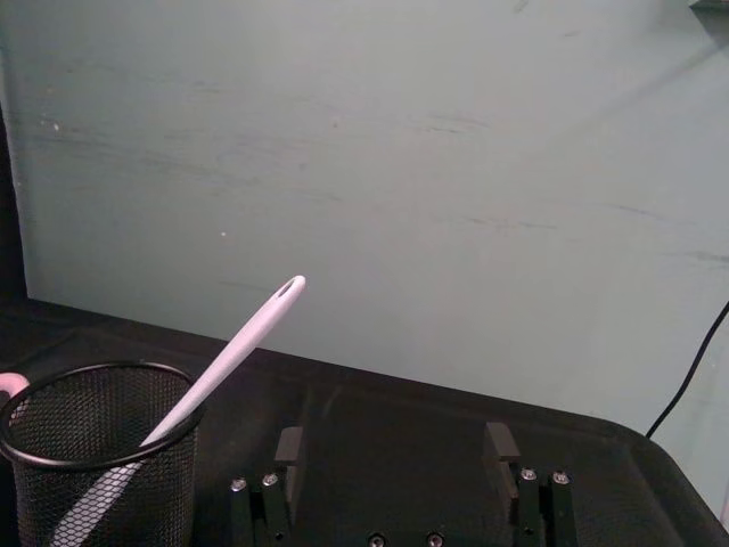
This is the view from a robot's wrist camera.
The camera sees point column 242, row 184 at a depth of 78.3cm.
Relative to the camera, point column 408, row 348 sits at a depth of 83.1cm.
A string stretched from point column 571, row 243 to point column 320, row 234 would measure 42.1cm.
